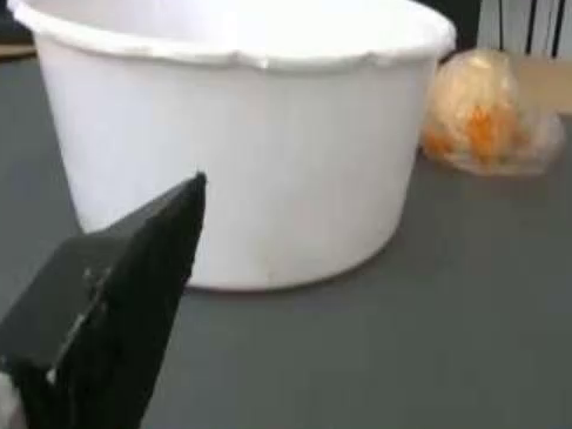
how about the point at (530, 395), is it farther than 40 centimeters from the camera
A) Yes B) No
Answer:
B
How far into the scene is the point at (530, 245), counting from the camera?
A) 20.3 centimeters B) 33.9 centimeters C) 56.6 centimeters D) 94.5 centimeters
Answer:
B
How far off is the point at (465, 315) from whoever took this picture?
A) 3.1 centimeters B) 6.4 centimeters C) 13.4 centimeters D) 28.2 centimeters
Answer:
D
What distance is there between the point at (465, 315) and the point at (18, 138)?
A) 67.5 centimeters B) 32.7 centimeters
Answer:
B
